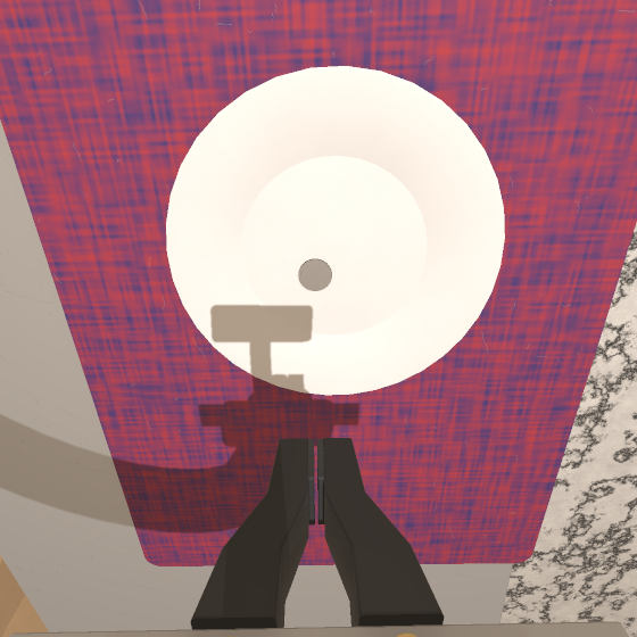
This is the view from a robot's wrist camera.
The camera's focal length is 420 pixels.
**Question:** Guess how far the plate at pixel <346, 207> is from the lens. Give it in cm. Digits only.
**Answer:** 29.0

**Question:** Next: the spot at <610, 288> or the spot at <121, 80>, which is closer to the camera?
**Answer:** spot at <121, 80>

**Question:** I wonder if the coin at pixel <315, 274> is further away from the camera than the spot at <577, 469>. Answer yes or no.
**Answer:** no

**Question:** Report the depth value at the spot at <158, 66>. Give it in cm. Digits only.
**Answer:** 25.7

**Question:** What depth does the camera see the spot at <272, 396> at? Give it in cm. Digits only.
**Answer:** 36.8

**Question:** How far apart are the plate at pixel <346, 207> and the coin at pixel <315, 274> in real space, point to point? Give it in cm. Digits only.
**Answer:** 5.3

**Question:** Camera distance of the spot at <324, 370>? Give it in cm. Digits only.
**Answer:** 34.1

**Question:** How far from the camera would you say the spot at <445, 132> is? Give it in cm. Digits only.
**Answer:** 25.9

